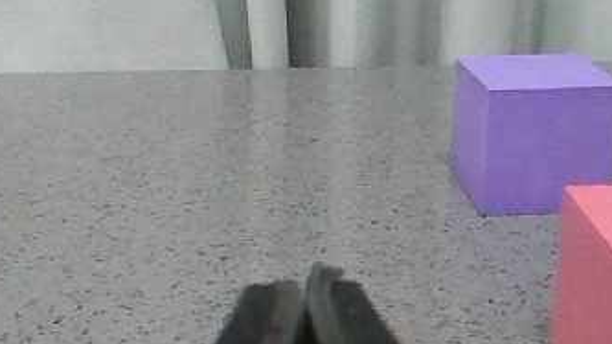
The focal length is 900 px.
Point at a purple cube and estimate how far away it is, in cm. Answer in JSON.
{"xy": [537, 116], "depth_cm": 39.3}
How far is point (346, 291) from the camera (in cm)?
11.4
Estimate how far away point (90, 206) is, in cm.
42.5
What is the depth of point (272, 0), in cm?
64.7
